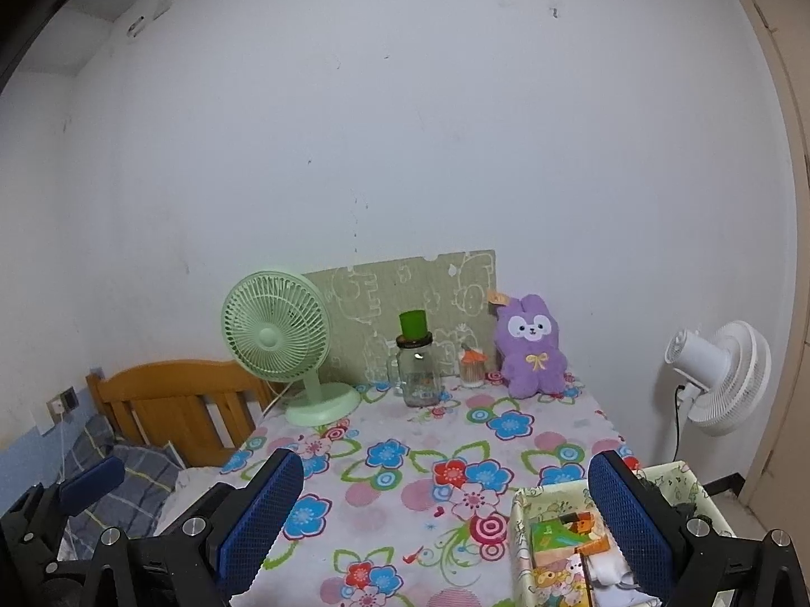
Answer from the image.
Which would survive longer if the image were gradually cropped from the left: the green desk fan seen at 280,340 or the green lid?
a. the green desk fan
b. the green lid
b.
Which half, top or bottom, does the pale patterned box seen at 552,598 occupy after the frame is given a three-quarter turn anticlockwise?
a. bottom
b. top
a.
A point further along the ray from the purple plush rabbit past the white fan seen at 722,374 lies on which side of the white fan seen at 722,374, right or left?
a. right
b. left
a.
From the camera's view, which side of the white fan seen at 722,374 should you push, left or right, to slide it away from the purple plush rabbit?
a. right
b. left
b.
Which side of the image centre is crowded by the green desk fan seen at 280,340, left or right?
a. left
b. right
a.
